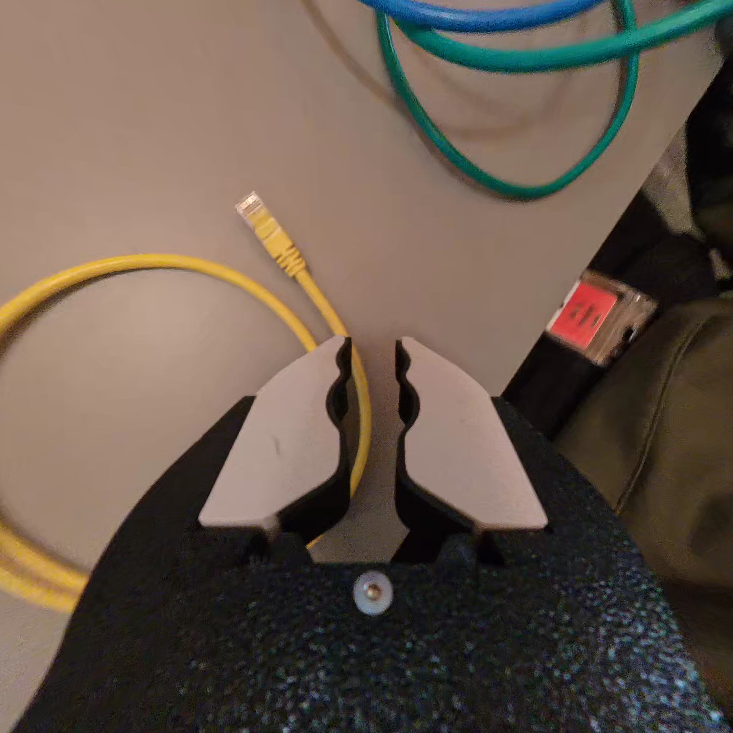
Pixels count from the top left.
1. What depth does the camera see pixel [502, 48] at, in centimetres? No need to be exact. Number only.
19
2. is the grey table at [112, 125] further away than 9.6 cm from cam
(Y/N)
Y
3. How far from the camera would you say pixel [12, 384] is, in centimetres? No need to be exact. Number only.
15
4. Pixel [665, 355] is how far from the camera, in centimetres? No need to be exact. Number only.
22
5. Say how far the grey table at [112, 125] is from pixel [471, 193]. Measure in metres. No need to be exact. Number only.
0.18
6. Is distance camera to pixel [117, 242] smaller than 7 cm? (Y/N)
N
